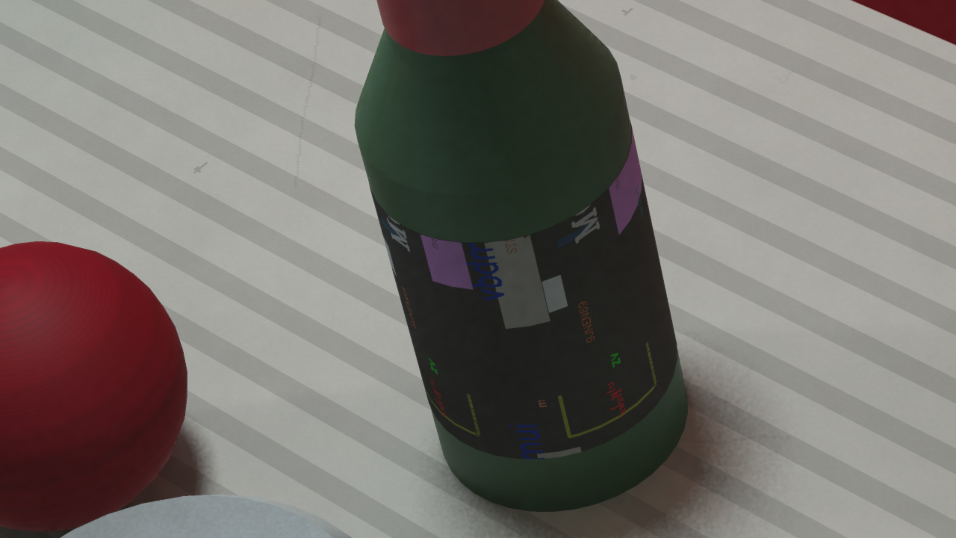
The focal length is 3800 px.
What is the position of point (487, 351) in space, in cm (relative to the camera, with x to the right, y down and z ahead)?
(0.2, 1.5, 70.6)

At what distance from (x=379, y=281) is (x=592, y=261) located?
10.4 centimetres

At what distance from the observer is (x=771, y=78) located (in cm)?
81.5

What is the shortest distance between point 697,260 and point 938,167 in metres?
0.05

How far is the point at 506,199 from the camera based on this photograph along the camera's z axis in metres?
0.68

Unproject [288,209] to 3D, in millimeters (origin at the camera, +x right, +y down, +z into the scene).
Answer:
(-40, -13, 813)

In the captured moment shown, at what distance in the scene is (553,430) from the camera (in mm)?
719

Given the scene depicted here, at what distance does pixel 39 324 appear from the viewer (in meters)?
0.72

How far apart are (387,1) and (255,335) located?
13.7 cm

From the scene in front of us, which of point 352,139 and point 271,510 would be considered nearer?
point 271,510

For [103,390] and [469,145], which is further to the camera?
[103,390]

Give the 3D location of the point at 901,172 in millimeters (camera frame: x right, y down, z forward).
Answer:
(87, -20, 786)

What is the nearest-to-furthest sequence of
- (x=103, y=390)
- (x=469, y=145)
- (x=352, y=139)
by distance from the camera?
(x=469, y=145) < (x=103, y=390) < (x=352, y=139)

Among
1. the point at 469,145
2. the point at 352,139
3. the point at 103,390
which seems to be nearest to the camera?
the point at 469,145

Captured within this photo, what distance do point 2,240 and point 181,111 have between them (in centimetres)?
5.1

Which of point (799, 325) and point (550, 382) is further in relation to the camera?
point (799, 325)

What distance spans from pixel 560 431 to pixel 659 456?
0.088ft

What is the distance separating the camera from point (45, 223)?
2.705ft

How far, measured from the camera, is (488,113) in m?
0.67

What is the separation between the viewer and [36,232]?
0.82 meters

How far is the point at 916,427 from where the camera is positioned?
28.88 inches

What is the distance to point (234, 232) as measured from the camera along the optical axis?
0.81 metres

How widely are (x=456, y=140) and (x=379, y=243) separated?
0.13m
